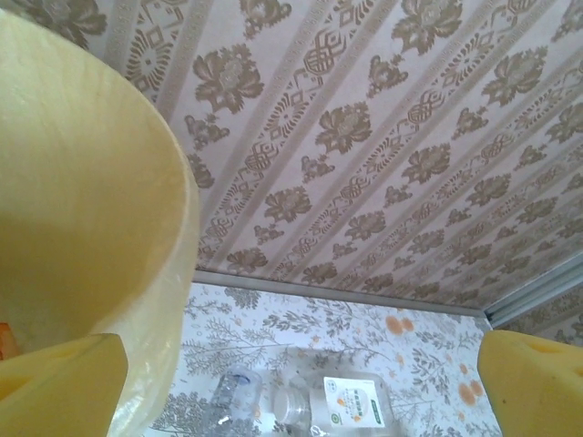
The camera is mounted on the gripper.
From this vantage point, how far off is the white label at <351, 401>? 18.3 inches.
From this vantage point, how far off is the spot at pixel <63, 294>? 13.3 inches.
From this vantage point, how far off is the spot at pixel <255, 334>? 20.3 inches.
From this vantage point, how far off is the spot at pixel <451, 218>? 22.8 inches.
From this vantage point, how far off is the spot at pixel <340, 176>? 18.2 inches.
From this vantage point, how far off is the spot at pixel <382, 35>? 13.0 inches.
